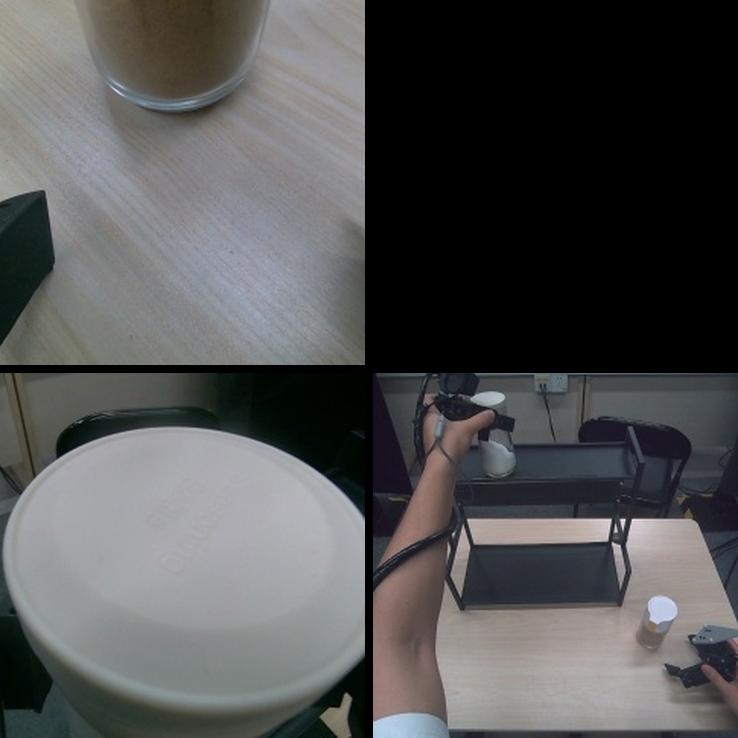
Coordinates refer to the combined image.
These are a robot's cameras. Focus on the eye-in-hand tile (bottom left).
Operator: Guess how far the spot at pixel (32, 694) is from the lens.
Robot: That's 8.5 centimeters.
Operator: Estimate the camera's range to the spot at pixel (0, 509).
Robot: Roughly 146.6 centimeters from the viewpoint.
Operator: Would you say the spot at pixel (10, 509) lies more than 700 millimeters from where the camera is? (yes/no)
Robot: yes
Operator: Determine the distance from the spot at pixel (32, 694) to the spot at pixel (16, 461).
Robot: Roughly 147.0 centimeters in a straight line.
